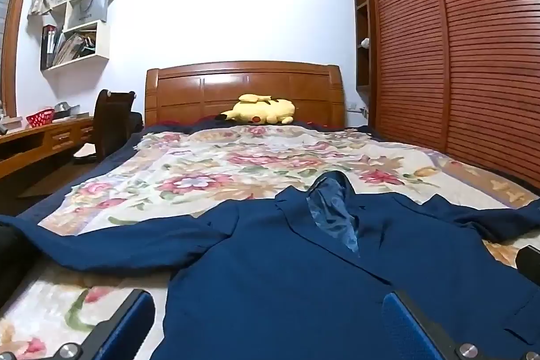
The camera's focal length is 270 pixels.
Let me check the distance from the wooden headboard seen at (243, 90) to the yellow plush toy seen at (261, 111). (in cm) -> 29.6
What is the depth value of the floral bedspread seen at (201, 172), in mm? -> 822
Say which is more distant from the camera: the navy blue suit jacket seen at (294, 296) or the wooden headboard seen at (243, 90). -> wooden headboard
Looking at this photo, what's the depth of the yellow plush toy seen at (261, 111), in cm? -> 161.3
